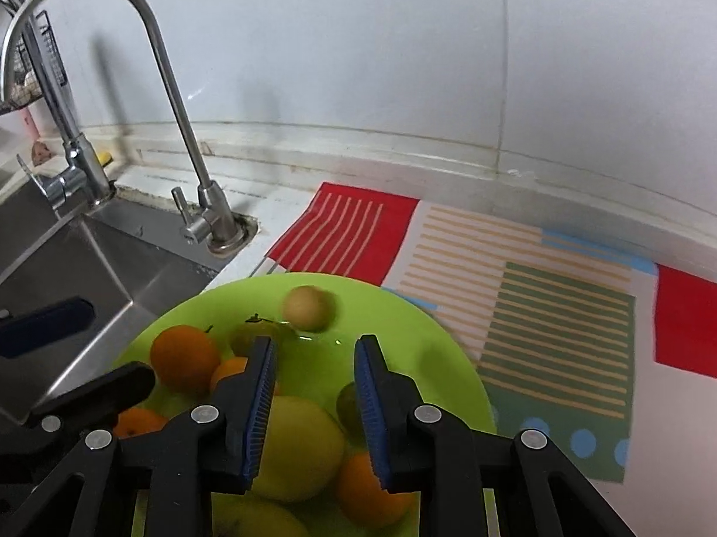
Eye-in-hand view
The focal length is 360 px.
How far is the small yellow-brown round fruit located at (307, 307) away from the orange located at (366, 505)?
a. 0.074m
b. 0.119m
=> b
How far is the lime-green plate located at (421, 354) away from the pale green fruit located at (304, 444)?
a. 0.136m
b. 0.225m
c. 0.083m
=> c
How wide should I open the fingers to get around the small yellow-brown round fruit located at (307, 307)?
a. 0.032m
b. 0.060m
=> a
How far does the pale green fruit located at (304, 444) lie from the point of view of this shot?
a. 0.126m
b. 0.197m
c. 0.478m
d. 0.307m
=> a
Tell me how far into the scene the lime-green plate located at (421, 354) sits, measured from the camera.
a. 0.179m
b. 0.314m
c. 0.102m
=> a
